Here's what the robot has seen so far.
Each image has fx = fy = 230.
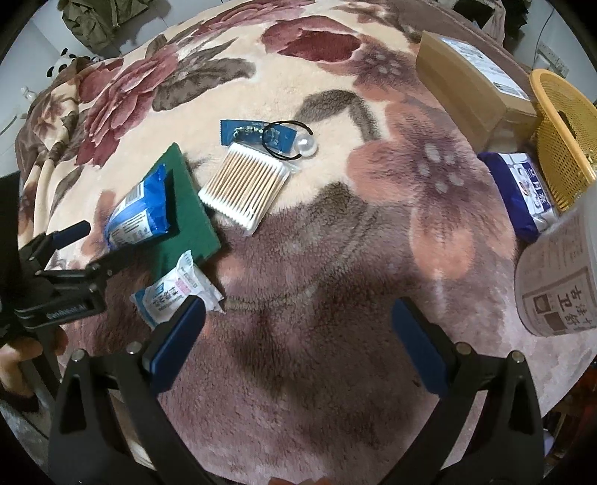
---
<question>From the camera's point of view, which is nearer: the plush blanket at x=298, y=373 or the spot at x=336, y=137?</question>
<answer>The plush blanket at x=298, y=373</answer>
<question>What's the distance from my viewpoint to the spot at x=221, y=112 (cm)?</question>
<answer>26.6 cm</answer>
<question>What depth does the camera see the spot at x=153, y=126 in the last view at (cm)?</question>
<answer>33.9 cm</answer>
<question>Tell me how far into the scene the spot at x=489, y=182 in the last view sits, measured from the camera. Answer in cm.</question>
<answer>16.9 cm</answer>
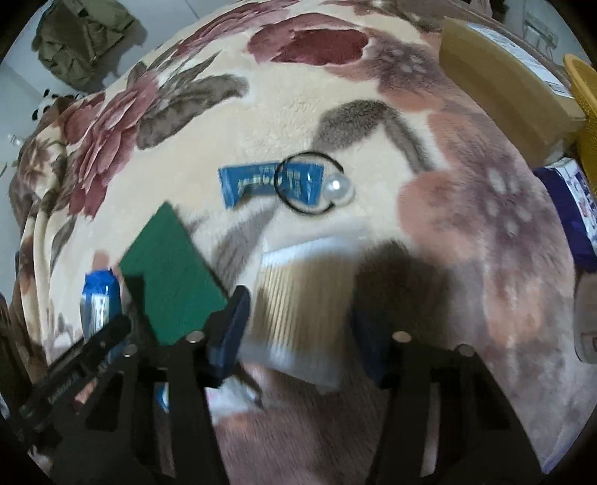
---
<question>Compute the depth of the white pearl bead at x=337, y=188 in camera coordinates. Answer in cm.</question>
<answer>15.8 cm</answer>
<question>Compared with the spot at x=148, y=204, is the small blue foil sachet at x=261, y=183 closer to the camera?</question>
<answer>Yes</answer>
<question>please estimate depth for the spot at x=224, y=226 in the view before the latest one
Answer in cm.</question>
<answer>22.1 cm</answer>
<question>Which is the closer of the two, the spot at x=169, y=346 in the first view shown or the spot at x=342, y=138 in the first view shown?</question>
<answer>The spot at x=169, y=346 in the first view shown</answer>
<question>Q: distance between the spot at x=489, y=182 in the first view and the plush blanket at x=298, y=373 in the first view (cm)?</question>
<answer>25.7 cm</answer>
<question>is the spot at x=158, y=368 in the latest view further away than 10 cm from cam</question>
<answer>No</answer>
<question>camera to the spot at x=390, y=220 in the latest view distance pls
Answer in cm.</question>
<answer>14.7 cm</answer>
